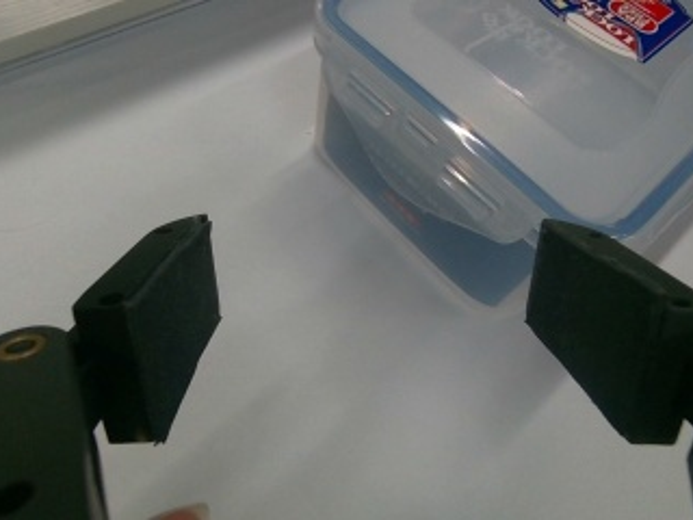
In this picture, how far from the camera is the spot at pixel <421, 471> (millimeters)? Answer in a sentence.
From the lens, the spot at pixel <421, 471> is about 149 mm away.
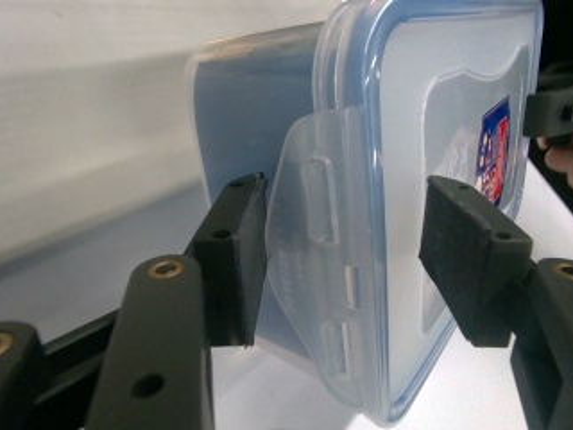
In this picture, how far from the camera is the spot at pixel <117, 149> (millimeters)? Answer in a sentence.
From the lens, the spot at pixel <117, 149> is about 177 mm away.
